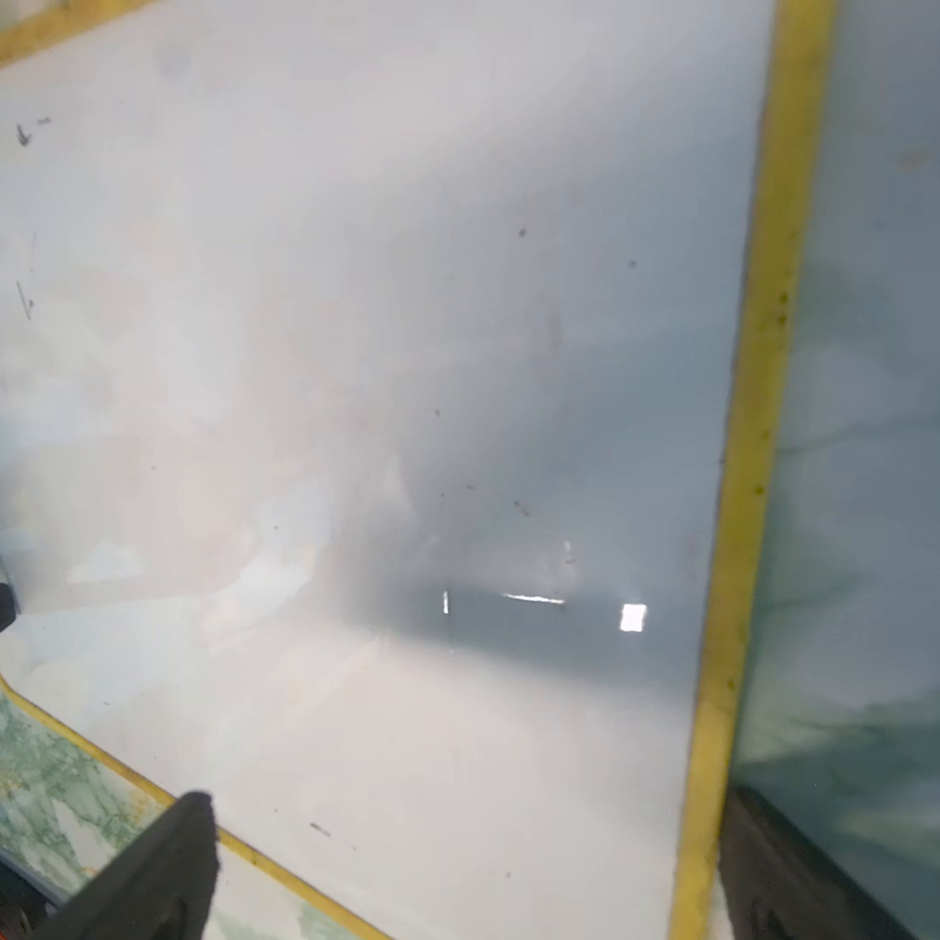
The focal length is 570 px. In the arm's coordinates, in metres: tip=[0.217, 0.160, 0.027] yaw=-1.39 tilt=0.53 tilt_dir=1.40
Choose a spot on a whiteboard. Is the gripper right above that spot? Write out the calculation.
Whiteboard: at (306, 274)
Spot straight below the gripper: (503, 739)
Offset right in the picture ≈ -0.042 m
Offset up in the picture ≈ 0.083 m
Picture right, in the arm's axes = (cos(yaw), sin(yaw)) = (cos(-1.39), sin(-1.39)) = (0.180, -0.984)
Picture up, in the arm's axes = (-sin(yaw), cos(yaw)) = (0.984, 0.180)
Move = offset right × picture right + offset up × picture up = -0.042 × (0.180, -0.984) + 0.083 × (0.984, 0.180) = (0.074, 0.056) m
New position = tip + move = (0.217, 0.160) + (0.074, 0.056) = (0.291, 0.216) m
Length of the move = √(0.074² + 0.056²) = 0.093 m
Lined up (within 0.02 m)? 0.093 ≥ 0.02, so no
